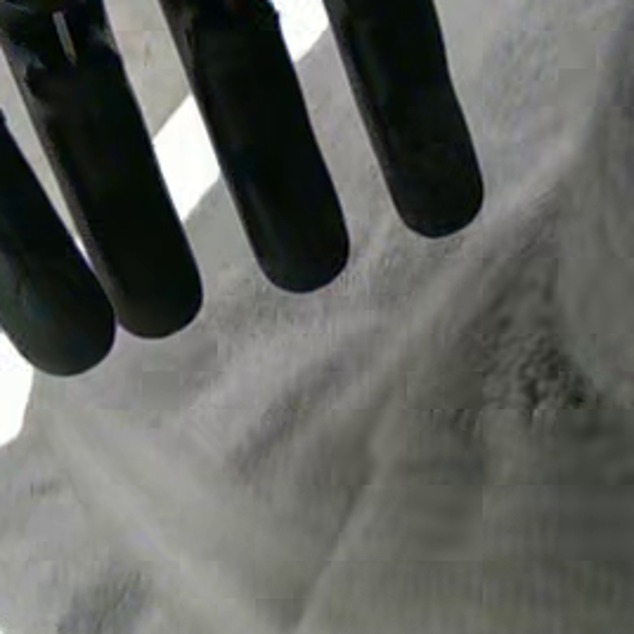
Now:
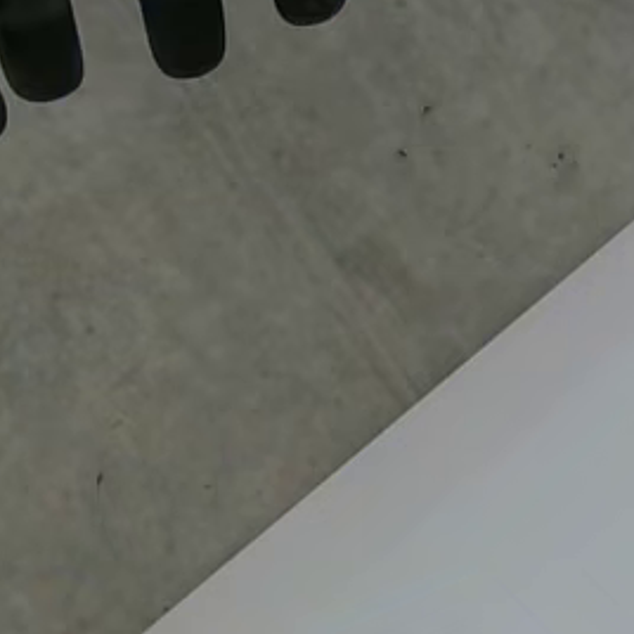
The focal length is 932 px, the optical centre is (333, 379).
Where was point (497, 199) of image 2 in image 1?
out of view
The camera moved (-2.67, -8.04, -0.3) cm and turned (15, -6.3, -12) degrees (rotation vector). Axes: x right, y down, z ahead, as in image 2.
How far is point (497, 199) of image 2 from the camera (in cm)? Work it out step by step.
Match in image 1: out of view, so can't triangulate
Depth by eye ≈ 70.5 cm
